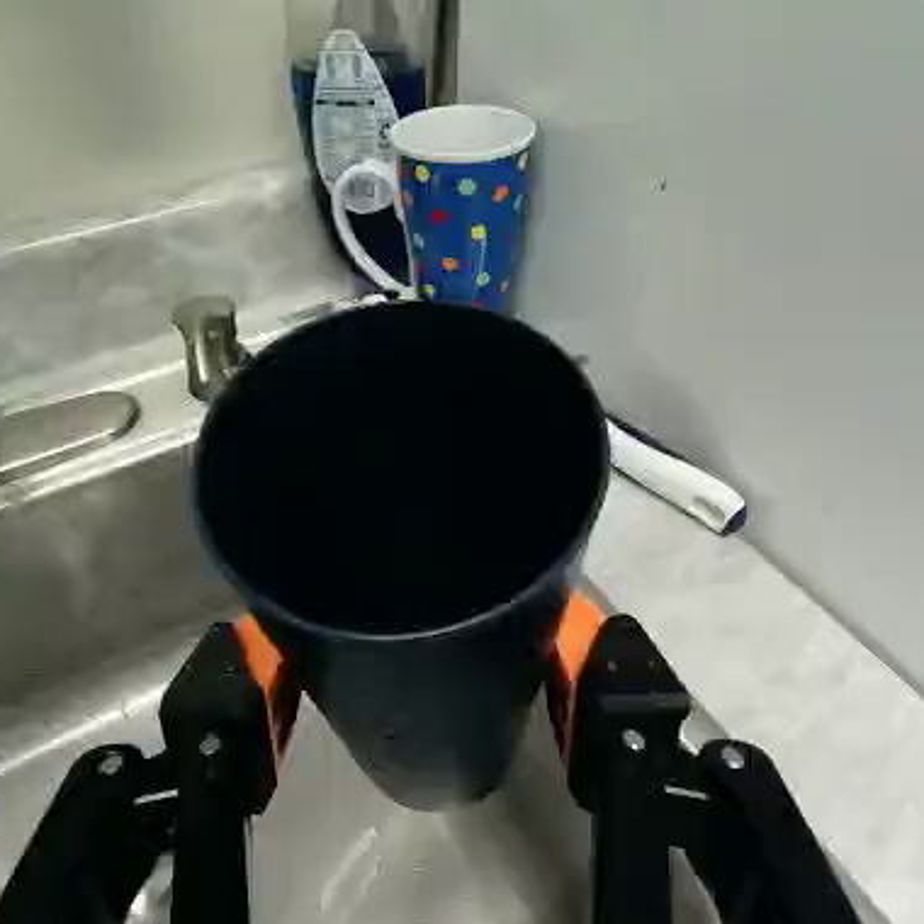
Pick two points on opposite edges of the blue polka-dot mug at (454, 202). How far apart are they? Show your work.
Real size ~ 12.1 cm
Edge pixels: (334, 186), (524, 212)
Size in pixels = sqrt((524 - 334)**2 + (212 - 186)**2) = 192 px
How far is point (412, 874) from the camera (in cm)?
39.5
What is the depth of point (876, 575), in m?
0.26
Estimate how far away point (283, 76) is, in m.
0.41
